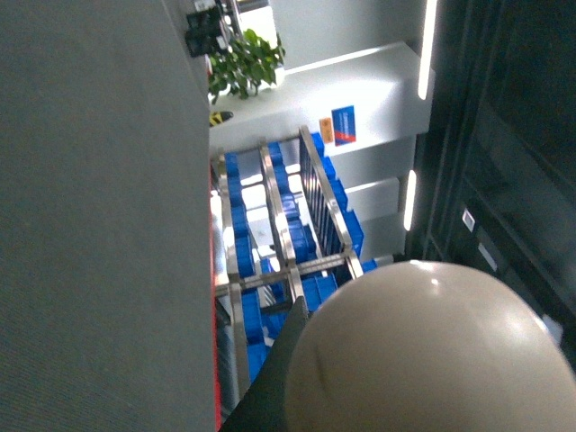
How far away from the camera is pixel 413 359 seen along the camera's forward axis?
74 mm

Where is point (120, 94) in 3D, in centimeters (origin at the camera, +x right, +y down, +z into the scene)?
(-28.1, -19.6, 56.6)

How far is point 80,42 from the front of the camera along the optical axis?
478 millimetres

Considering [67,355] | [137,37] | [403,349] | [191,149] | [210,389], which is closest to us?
[403,349]

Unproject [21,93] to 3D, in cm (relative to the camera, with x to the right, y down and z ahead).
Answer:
(-25.9, -11.6, 33.3)

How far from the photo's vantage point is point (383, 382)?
0.073m

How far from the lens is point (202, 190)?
967 mm

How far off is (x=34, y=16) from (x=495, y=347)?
516 mm

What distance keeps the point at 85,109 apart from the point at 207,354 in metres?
0.458

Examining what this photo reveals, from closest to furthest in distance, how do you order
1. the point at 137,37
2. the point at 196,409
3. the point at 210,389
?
the point at 196,409 < the point at 210,389 < the point at 137,37

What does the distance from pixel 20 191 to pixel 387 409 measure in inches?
13.56

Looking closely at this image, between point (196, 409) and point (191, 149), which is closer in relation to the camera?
point (196, 409)

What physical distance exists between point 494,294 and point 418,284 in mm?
17

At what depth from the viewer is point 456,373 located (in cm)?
7.0

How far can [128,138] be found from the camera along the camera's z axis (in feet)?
1.821

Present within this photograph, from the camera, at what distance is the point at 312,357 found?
3.35 inches

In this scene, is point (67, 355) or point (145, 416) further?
point (145, 416)

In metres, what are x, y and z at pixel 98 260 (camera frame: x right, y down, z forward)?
(-0.217, 0.048, 0.387)

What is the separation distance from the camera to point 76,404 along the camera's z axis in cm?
29.8

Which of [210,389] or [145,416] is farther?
[210,389]

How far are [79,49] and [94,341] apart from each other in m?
0.378

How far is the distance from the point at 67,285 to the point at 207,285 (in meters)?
0.458

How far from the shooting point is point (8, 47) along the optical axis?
1.093 feet
